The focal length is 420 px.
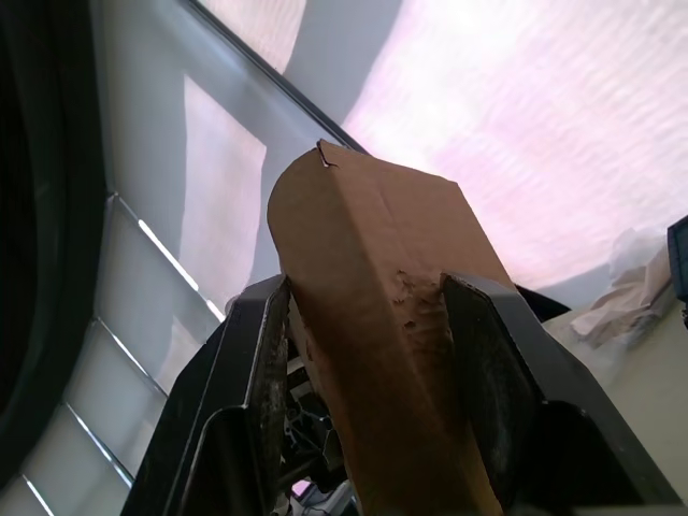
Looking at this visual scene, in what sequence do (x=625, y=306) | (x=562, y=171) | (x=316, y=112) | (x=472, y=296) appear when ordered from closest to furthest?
(x=472, y=296) < (x=625, y=306) < (x=562, y=171) < (x=316, y=112)

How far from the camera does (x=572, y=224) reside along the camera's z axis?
30.28 inches

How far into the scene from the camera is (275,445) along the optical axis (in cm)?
7.4

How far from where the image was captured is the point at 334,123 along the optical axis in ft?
3.27

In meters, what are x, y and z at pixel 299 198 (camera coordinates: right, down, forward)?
(-0.012, -0.015, 0.109)

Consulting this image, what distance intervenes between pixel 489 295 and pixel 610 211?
2.533 ft

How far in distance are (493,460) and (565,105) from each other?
75.4 cm

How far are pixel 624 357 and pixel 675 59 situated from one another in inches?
16.30

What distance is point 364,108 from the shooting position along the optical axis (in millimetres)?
929

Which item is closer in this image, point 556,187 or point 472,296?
point 472,296

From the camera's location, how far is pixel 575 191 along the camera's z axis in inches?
29.11

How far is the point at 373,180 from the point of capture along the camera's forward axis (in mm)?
112

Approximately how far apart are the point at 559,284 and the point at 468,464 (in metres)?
0.87

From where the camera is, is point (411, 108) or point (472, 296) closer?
point (472, 296)

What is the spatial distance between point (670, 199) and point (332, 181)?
74.7 centimetres

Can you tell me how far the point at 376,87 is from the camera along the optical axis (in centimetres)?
88.5

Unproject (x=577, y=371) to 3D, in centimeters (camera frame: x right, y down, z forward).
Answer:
(3.5, 1.8, 6.3)

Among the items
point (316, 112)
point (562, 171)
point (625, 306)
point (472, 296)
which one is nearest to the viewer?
point (472, 296)

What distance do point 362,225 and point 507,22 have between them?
0.74 m

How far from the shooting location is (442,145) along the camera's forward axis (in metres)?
0.86

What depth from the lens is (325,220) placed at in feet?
0.34

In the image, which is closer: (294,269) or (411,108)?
(294,269)

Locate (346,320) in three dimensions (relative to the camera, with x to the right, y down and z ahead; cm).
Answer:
(0.1, 1.5, 9.4)
